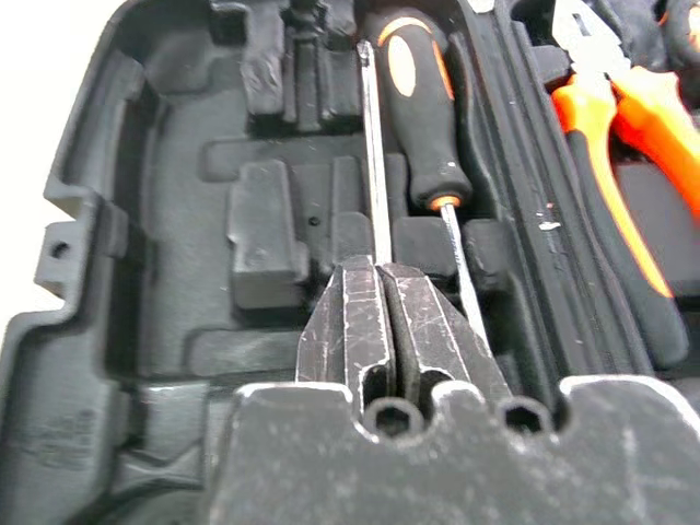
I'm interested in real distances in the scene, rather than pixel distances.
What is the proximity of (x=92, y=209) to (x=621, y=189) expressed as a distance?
0.538 feet

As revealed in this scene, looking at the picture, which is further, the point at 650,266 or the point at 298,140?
the point at 298,140

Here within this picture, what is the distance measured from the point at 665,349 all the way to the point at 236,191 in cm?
12.7

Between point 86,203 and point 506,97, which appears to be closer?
point 86,203

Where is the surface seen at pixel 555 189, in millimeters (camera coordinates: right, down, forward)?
(62, -21, 130)

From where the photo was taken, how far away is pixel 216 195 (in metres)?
0.152

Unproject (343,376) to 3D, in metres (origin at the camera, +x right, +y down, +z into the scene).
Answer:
(0.000, 0.017, 0.062)

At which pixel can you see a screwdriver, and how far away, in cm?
(422, 97), 14.9 cm

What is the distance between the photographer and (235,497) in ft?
0.131

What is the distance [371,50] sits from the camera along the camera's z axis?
16.7 centimetres

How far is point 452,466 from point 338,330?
0.032m

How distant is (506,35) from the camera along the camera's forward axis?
15.9cm

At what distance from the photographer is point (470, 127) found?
14.7 cm

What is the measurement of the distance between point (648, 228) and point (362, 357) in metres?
0.118

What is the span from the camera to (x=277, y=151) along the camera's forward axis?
0.160 m

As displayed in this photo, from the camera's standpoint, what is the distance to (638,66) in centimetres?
16.3

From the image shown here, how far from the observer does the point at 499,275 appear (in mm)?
125

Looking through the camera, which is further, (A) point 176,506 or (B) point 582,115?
(B) point 582,115
